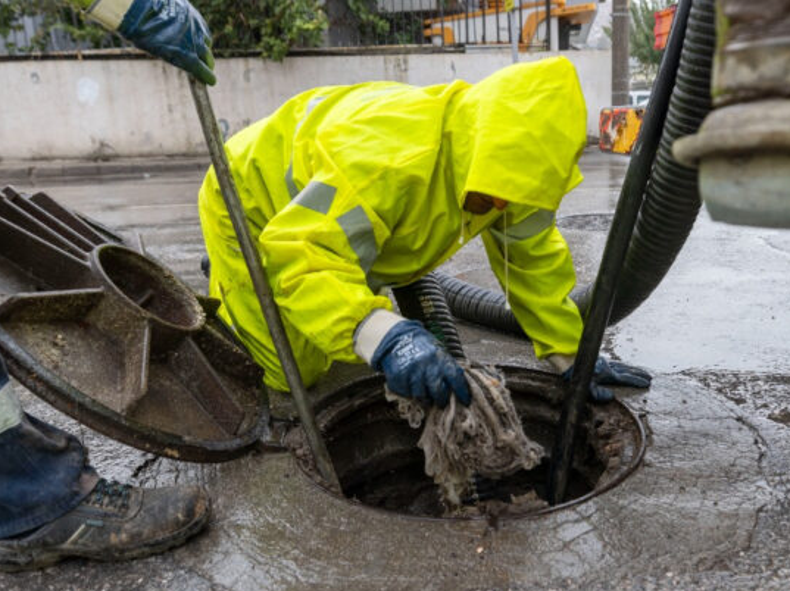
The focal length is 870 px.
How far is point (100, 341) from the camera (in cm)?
161.5
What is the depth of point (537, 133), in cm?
142.9
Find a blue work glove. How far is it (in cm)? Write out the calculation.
Position in the image: (420, 366)
Edge pixels: (383, 340), (468, 403)
Span in pixels = √((468 − 383)² + (403 − 340)²) = 106 px
Physical span ≈ 18.1 cm
Distance from the camera = focal length × physical span / span in pixels = 870 × 18.1 / 106 = 148.6 cm
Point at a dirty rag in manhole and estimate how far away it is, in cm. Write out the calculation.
Position in the image: (471, 437)
Edge pixels: (425, 462), (518, 413)
Span in pixels = √((518 − 425)² + (462 − 413)²) = 105 px
Physical span ≈ 18.9 cm
Distance from the camera = focal length × physical span / span in pixels = 870 × 18.9 / 105 = 156.6 cm
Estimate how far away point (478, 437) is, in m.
1.537
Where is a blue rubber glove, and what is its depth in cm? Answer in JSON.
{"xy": [169, 33], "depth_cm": 136.3}
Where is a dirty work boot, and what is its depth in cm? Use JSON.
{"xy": [108, 528], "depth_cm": 129.8}
